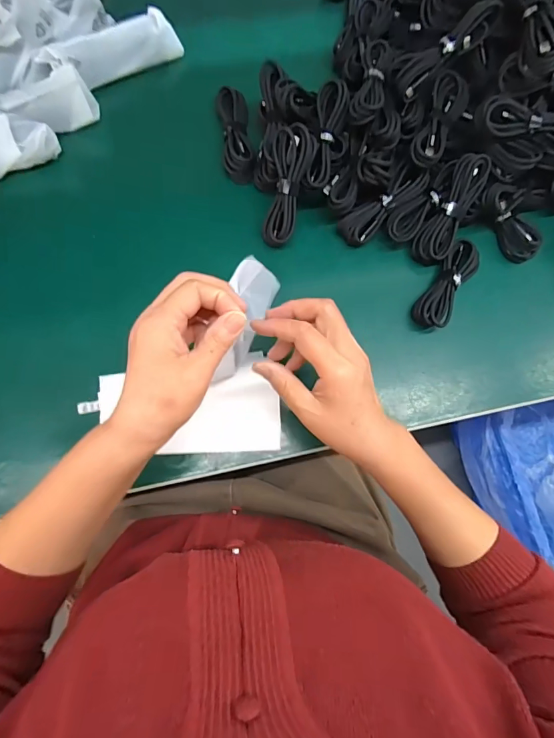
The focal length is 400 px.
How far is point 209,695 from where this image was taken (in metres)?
0.184

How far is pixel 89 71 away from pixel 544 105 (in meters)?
0.490

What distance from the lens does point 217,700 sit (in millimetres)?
182

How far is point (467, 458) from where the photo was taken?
1.091m

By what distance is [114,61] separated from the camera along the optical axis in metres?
0.445

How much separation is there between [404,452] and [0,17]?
563 mm

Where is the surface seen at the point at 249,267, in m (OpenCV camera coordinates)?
(-0.026, -0.097, 0.383)

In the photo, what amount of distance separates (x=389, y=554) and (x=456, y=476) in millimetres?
808

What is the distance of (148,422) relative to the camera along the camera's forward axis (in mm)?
252

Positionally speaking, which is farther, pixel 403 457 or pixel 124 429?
pixel 403 457

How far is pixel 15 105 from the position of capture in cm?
41.6

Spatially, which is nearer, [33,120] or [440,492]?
[440,492]

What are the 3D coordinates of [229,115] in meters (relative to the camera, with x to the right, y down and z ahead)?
(-0.052, -0.283, 0.447)

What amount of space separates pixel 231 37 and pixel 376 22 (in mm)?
173

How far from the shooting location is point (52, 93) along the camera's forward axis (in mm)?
413

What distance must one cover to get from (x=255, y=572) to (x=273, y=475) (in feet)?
0.885

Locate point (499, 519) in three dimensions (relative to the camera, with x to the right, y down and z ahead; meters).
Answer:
(0.542, 0.367, 0.977)

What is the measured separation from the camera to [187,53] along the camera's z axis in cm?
48.2

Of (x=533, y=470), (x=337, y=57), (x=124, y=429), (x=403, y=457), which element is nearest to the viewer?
(x=124, y=429)

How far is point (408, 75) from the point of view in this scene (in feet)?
1.345

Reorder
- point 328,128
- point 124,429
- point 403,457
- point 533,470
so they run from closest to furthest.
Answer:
point 124,429 < point 403,457 < point 328,128 < point 533,470

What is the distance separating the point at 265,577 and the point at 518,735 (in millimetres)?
138
